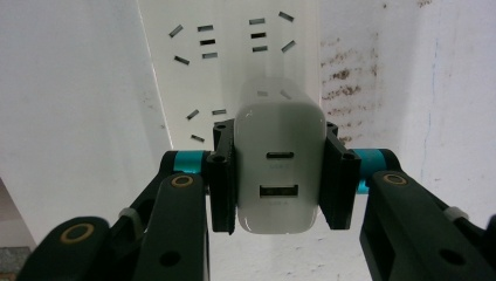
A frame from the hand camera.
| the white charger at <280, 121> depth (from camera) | 85mm. |
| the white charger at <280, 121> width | 30mm. |
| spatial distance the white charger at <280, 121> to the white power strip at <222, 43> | 62mm. |
